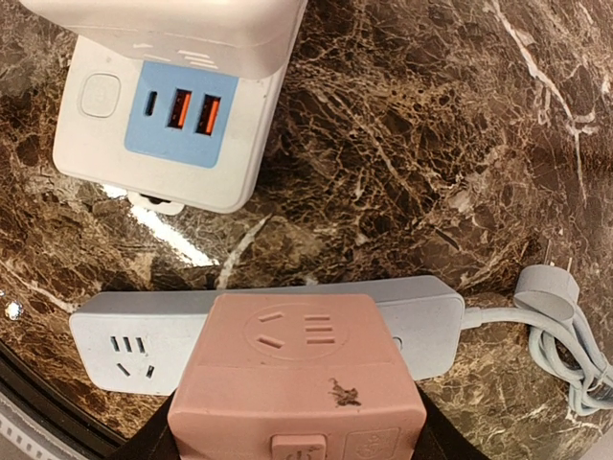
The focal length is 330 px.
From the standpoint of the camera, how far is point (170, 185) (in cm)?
10.2

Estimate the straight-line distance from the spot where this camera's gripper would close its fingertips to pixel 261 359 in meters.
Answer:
0.027

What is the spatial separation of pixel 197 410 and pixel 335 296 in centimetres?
6.3

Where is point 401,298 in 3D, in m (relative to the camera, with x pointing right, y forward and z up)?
(0.041, 0.124, -0.027)

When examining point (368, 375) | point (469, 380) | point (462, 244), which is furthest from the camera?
point (469, 380)

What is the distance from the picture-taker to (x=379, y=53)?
122 mm

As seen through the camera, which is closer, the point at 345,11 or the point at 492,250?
the point at 345,11

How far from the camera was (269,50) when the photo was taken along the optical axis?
62 millimetres

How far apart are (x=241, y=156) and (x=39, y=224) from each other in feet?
0.392

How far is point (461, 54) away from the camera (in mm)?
123

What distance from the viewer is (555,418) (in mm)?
198

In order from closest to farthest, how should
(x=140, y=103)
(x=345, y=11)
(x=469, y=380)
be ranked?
(x=140, y=103) < (x=345, y=11) < (x=469, y=380)

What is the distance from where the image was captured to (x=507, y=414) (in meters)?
0.186

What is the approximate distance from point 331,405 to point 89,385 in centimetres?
17.4

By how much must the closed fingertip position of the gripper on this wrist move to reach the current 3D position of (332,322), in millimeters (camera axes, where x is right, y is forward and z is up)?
(10, 2, 25)

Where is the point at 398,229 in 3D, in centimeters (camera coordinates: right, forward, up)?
(4.5, 14.2, 0.1)

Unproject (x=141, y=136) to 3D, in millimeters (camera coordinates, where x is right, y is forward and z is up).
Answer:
(-52, 97, 31)

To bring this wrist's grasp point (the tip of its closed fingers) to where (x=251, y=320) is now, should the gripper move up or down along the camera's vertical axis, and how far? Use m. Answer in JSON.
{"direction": "up", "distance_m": 0.025}

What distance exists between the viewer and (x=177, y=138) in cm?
9.8

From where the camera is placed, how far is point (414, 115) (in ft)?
0.425

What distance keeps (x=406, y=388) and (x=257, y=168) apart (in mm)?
81

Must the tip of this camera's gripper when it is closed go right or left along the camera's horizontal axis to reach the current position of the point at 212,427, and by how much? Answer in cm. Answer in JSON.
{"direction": "left", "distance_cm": 1.9}

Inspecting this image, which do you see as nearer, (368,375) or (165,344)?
(368,375)

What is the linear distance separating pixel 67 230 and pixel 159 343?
7.4 cm

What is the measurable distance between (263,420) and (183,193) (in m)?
0.073

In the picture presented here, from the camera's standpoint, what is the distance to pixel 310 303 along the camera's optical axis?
106 mm

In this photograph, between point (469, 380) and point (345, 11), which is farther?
point (469, 380)
